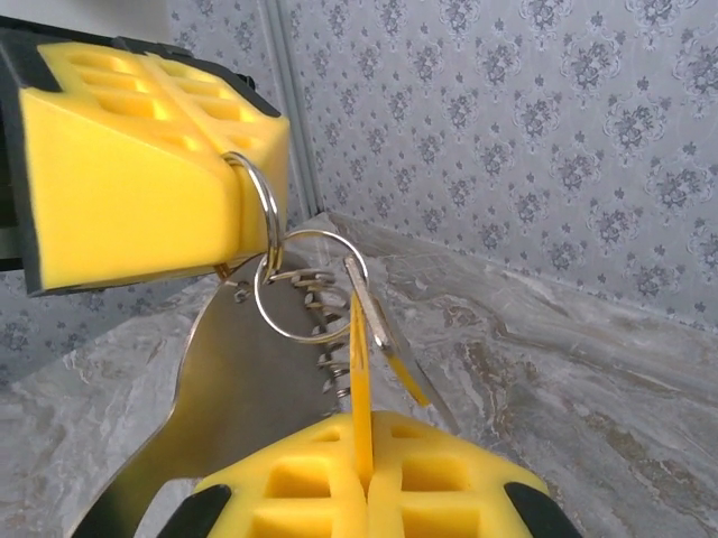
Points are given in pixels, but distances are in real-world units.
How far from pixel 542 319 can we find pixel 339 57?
54.6cm

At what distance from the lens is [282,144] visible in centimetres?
9.2

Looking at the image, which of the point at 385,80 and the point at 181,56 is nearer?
the point at 181,56

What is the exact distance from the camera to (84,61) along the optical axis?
9.3 cm

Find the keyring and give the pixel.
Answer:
(269,207)

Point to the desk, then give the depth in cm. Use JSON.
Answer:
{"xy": [561, 370], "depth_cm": 50.7}

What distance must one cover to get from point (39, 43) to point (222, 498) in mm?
97

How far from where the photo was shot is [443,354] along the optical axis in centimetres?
55.3

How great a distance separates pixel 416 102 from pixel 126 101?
667 millimetres

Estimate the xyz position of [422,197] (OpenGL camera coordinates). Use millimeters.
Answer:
(109, 127, -775)

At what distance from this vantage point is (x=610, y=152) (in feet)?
1.742

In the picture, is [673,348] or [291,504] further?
[673,348]

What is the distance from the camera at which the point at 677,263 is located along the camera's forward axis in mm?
537

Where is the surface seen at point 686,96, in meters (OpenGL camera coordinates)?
(0.342, 0.182, -0.456)

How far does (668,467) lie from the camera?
39.7 cm

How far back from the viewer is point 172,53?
0.116m

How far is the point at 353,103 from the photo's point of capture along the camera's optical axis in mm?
783

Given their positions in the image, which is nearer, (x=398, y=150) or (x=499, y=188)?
(x=499, y=188)

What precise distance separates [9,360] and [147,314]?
20.2cm
